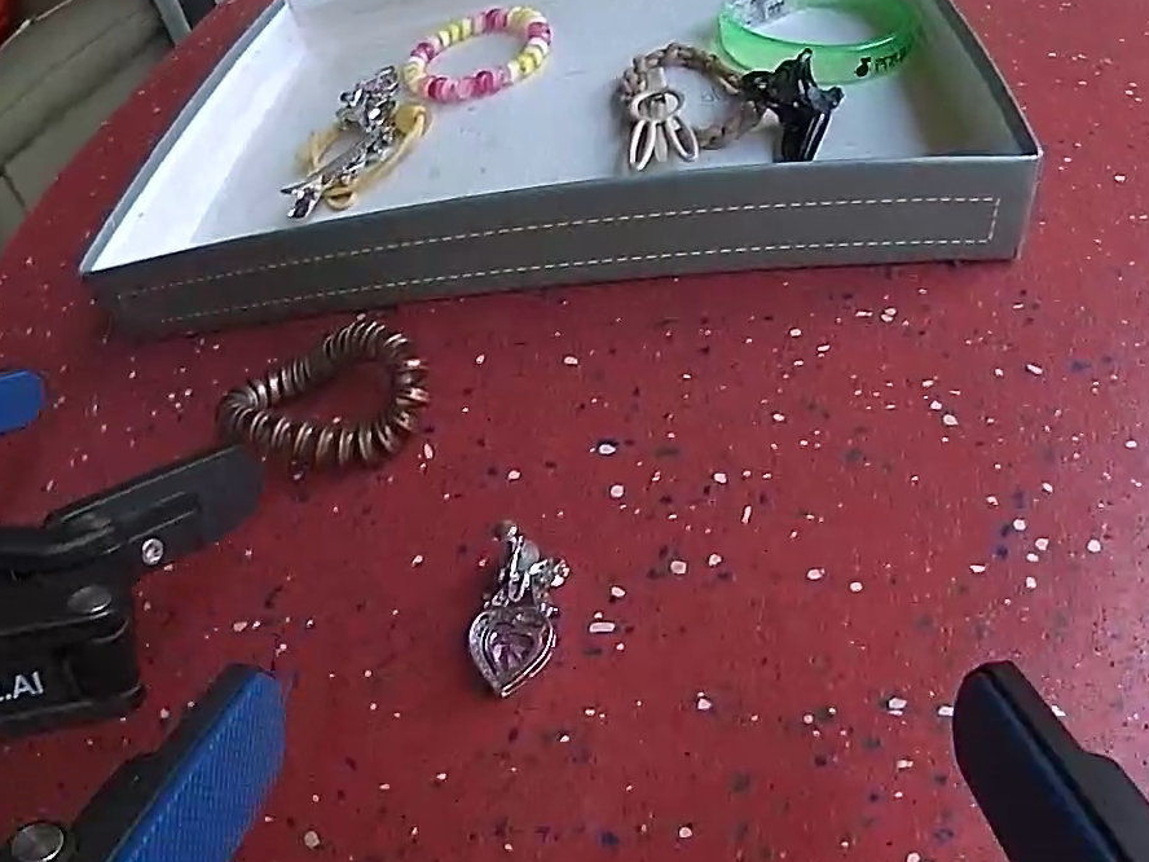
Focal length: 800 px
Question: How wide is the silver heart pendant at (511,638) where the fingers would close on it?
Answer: 20 mm.

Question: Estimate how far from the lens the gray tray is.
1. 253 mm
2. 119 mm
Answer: 1

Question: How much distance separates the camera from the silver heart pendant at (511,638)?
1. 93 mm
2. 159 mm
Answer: 2

